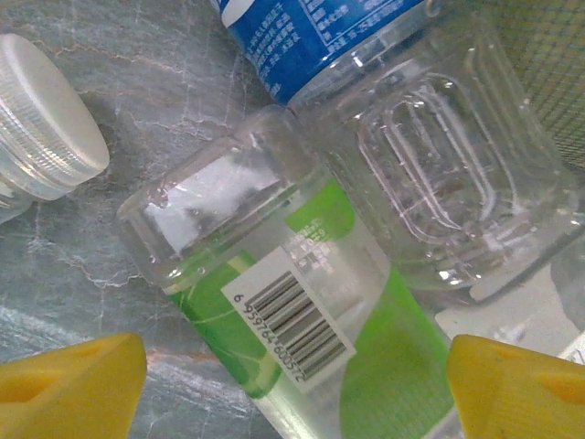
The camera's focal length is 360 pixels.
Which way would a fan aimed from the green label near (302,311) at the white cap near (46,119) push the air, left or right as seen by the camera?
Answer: left
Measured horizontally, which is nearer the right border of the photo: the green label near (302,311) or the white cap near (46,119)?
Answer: the green label
